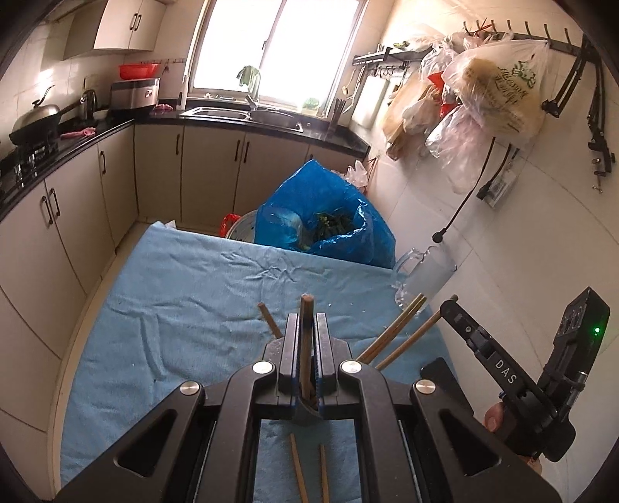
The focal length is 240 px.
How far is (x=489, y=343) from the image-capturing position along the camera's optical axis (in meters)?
0.120

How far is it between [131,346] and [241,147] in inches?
47.48

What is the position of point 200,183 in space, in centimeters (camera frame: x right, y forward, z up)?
(-66.0, 131.4, 46.4)

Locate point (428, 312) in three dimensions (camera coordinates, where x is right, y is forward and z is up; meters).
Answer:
(0.302, 0.529, -0.134)

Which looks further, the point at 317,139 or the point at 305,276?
the point at 317,139

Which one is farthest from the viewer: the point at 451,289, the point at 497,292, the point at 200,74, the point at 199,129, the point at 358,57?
the point at 200,74

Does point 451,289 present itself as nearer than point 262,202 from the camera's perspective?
Yes

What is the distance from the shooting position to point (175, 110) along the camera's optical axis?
115.0 cm

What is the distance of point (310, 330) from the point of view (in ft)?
0.388

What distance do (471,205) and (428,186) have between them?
0.233 m

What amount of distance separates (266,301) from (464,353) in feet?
1.769

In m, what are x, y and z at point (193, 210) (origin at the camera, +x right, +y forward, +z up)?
(-0.763, 1.438, 0.324)

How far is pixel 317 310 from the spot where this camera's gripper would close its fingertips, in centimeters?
31.9

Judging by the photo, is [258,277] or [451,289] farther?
[451,289]

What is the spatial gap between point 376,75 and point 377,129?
0.461 meters

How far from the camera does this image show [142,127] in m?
0.986

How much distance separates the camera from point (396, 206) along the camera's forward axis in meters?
0.954

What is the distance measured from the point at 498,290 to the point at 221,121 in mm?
1413

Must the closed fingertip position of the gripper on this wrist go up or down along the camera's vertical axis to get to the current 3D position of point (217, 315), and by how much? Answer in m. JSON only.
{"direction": "down", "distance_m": 0.059}

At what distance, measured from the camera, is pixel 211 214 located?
1470 millimetres

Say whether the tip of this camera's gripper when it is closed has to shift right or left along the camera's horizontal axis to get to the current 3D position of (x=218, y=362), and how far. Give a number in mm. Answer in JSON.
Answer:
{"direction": "left", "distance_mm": 131}

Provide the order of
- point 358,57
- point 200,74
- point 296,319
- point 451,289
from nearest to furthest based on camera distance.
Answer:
1. point 296,319
2. point 451,289
3. point 358,57
4. point 200,74

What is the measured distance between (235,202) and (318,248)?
100.4 cm

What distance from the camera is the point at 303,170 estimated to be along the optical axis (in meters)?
0.681

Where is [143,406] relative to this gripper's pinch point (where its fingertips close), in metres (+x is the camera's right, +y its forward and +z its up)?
(-0.221, 0.085, -0.164)

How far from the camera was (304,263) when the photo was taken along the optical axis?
1.731 feet

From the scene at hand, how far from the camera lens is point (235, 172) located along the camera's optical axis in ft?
4.259
